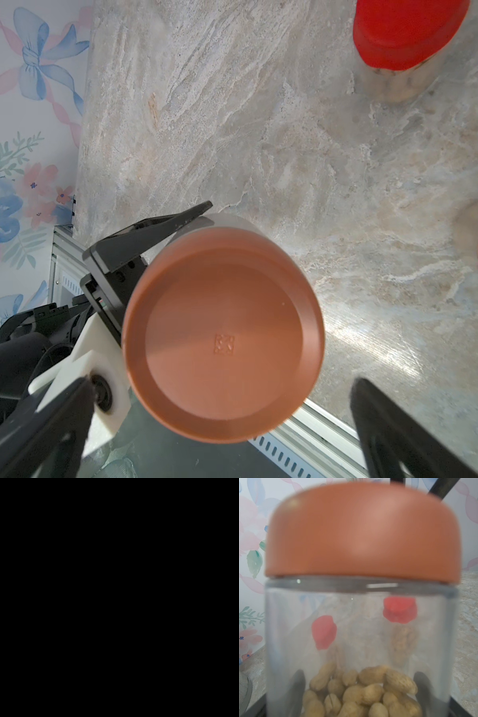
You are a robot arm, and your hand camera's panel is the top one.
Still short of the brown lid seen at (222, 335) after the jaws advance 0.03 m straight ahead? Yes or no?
no
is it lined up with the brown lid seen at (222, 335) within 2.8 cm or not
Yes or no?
yes
